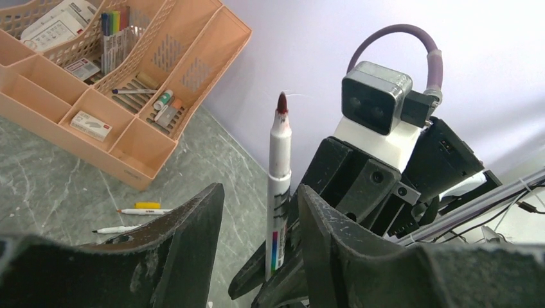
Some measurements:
Relative to my fingertips, how far to the side is the white pen near (131, 211) in centimeters? Roughly is fine.
23 cm to the left
tcp to the white pen near (131, 211) along the approach axis, how far
I need it in centimeters. Roughly is fine.
Approx. 13 cm
If you want to line up with the small white box near (85, 123), is it a left or a right move?
Left
58 cm forward along the gripper axis — would that still leave it short of the small white box near (85, 123)?
No
